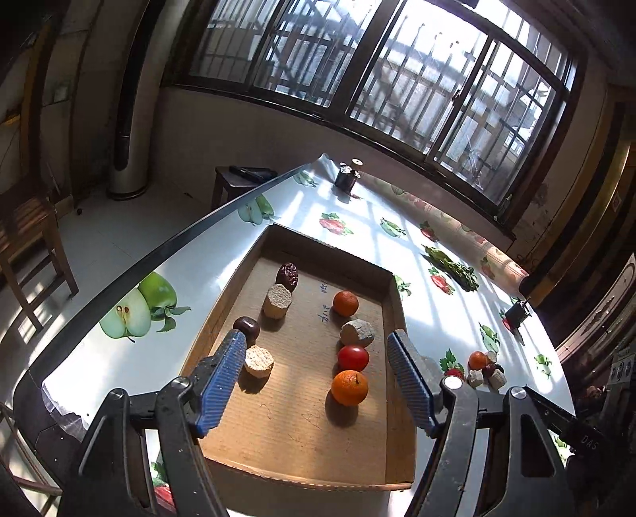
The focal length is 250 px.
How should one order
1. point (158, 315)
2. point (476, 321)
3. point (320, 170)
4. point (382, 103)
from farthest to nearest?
point (382, 103) > point (320, 170) > point (476, 321) > point (158, 315)

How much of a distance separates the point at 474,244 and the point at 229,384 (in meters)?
0.817

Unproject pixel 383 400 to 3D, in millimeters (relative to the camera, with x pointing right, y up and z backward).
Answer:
(71, -141, -225)

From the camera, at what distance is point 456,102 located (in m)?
0.974

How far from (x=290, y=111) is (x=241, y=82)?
0.496 m

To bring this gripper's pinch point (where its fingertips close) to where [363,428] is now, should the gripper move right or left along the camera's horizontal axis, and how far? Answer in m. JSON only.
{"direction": "right", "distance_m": 0.045}

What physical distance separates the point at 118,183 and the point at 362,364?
1877mm

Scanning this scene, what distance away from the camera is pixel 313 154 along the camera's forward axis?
124.3cm

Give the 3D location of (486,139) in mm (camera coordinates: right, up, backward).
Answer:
(1006, 760, -1036)

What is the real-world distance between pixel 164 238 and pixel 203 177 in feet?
1.707

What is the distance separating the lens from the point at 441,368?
0.289 meters

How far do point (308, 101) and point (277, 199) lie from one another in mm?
1148

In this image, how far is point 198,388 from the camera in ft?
0.229

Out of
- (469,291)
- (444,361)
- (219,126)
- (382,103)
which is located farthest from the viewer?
(219,126)

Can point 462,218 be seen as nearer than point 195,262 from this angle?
No

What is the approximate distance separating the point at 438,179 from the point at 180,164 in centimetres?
169.3

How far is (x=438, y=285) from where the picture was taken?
46.0cm

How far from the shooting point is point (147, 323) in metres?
0.184

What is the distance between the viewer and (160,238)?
122.2 centimetres

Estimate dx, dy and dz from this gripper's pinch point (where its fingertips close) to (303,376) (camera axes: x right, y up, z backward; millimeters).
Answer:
(-13, -68, -86)

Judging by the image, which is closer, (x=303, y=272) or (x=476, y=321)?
(x=303, y=272)

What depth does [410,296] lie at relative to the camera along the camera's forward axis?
393 mm

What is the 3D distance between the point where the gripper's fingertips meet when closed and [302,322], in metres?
0.139

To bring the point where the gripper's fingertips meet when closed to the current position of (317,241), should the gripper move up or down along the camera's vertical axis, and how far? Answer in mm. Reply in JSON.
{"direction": "up", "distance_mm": 71}

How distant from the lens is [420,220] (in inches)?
27.46

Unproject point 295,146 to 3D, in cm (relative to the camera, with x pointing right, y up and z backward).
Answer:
(-11.8, 67.4, -123.9)

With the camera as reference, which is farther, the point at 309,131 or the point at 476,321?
the point at 309,131
